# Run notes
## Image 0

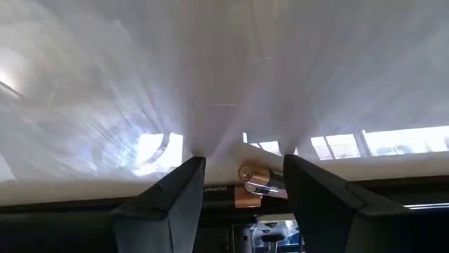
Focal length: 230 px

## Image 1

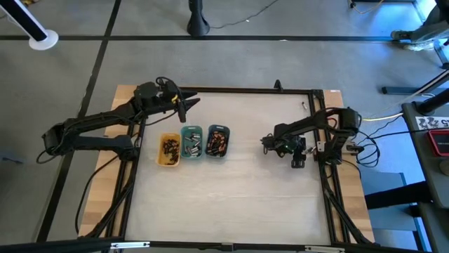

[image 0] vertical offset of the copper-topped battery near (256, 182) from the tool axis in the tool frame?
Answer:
A correction of 0.9cm down.
